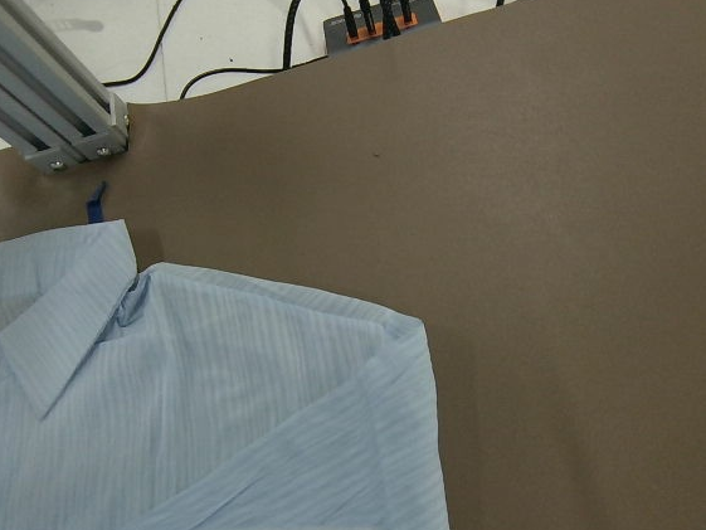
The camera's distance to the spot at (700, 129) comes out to 12.6 inches.
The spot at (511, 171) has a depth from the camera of 13.1 inches.
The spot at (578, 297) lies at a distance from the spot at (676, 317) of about 1.8 inches.
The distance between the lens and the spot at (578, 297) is 11.9 inches.
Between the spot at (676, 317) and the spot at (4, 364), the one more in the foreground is the spot at (676, 317).
